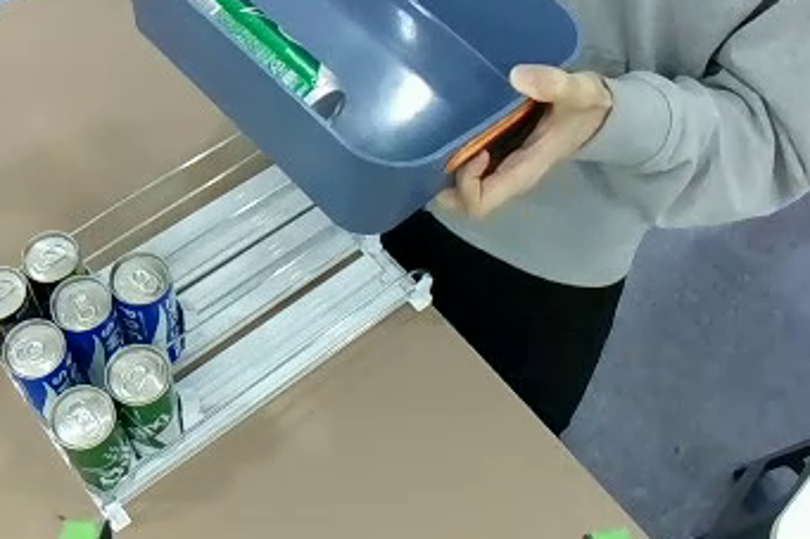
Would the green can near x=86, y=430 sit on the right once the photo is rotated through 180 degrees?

yes

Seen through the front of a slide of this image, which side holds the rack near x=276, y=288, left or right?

left

